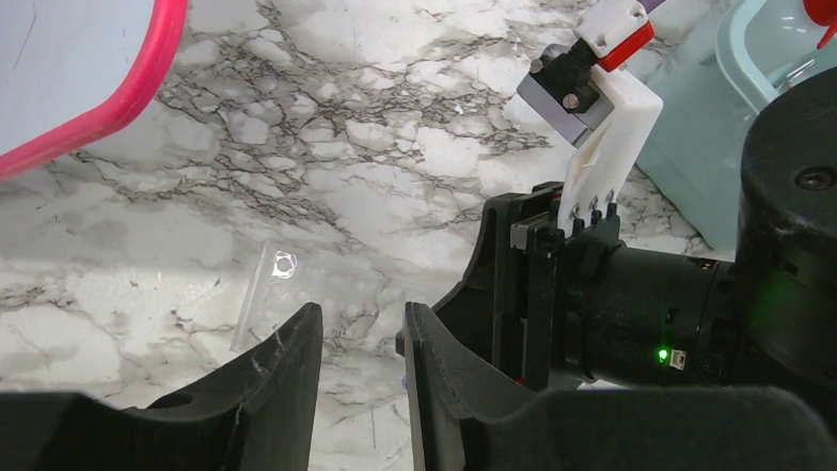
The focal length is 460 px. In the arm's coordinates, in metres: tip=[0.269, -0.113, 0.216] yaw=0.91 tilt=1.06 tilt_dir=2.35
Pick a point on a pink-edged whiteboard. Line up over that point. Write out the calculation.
Pink-edged whiteboard: at (52, 61)
Going straight down, the gripper lands at: (312, 324)
Error right in the image ≈ -0.094 m
Error up in the image ≈ 0.071 m
Image right, in the arm's axes = (cos(yaw), sin(yaw)) = (cos(0.91), sin(0.91)) = (0.614, 0.790)
Image up, in the arm's axes = (-sin(yaw), cos(yaw)) = (-0.790, 0.614)
Move = error right × image right + error up × image up = -0.094 × (0.614, 0.790) + 0.071 × (-0.790, 0.614) = (-0.114, -0.031) m
Target = tip + move = (0.269, -0.113) + (-0.114, -0.031) = (0.155, -0.144) m
Distance to move = √((-0.114)² + (-0.031)²) = 0.118 m
Lined up already (within 0.02 m)? 0.118 ≥ 0.02, so no
